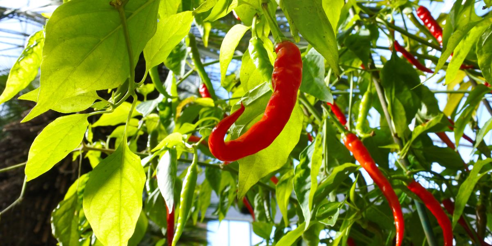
Compared to 2 centimetres, is the broad green leaf at (x=272, y=151) wider? Write 1 for yes and 0 for no.

1

width of the green chili pepper at (x=260, y=54)? (in centimetres) Use a full sentence.

Width-wise, the green chili pepper at (x=260, y=54) comes in at 1.2 centimetres.

Depth reading at the ripening chili pepper at (x=271, y=113)? (in centimetres) Use a full sentence.

Relative to the camera, the ripening chili pepper at (x=271, y=113) sits at a depth of 42.5 centimetres.

